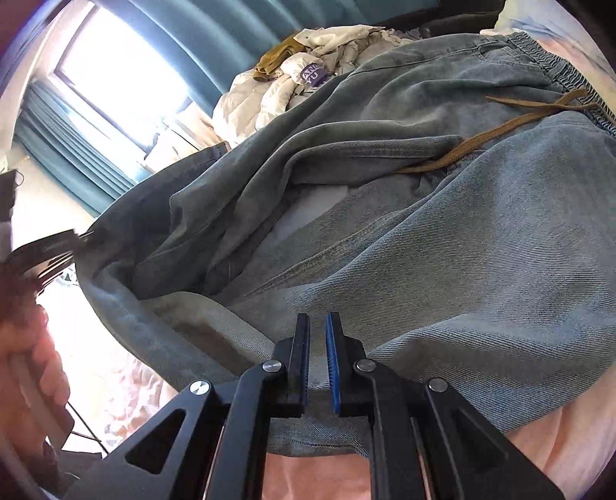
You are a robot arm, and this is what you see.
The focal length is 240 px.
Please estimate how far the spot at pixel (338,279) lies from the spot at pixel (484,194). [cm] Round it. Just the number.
11

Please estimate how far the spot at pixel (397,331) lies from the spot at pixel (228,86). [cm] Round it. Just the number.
142

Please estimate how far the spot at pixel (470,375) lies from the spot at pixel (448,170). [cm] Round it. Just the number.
16

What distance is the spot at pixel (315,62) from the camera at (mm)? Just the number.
626

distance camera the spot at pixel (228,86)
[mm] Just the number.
995

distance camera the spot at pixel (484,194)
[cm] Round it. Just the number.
12

